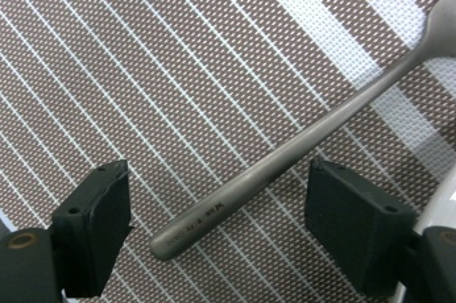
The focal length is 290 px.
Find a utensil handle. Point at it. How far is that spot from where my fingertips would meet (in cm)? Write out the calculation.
Where the fingertips would meet: at (220, 177), depth ≈ 11.4 cm
Utensil handle: at (195, 221), depth ≈ 11.9 cm
Ahead = object depth - fingertip depth = 11.9 - 11.4 = 0.5 cm
Right of the fingertips ≈ -1.0 cm
Down from the fingertips ≈ 1.9 cm
Straight-line distance = √(ahead² + right² + down²) = √(0.5² + (-1.0)² + 1.9²) = 2.2 cm
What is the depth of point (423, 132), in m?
0.107
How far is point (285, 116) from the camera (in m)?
0.115
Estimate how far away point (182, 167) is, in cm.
12.3
